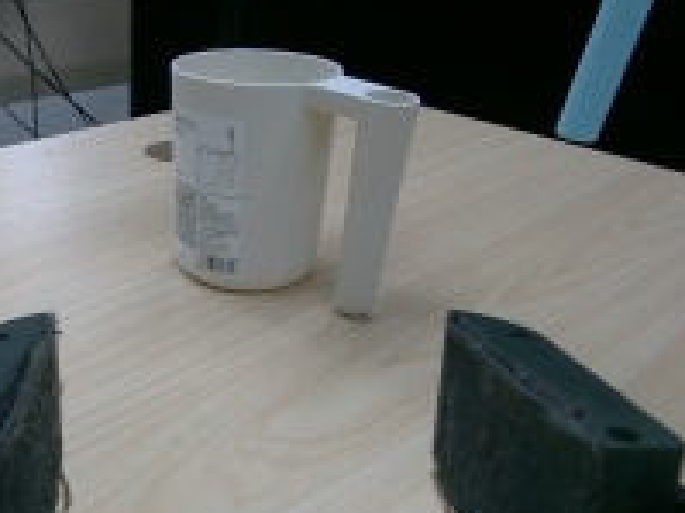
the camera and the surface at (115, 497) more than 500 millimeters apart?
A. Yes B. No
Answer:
B
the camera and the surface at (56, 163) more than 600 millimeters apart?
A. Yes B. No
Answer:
B
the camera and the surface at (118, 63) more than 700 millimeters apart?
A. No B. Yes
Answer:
B
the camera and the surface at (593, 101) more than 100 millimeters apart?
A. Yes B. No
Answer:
A
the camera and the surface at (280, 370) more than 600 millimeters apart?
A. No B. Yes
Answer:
A
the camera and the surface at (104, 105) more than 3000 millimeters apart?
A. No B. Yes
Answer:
A
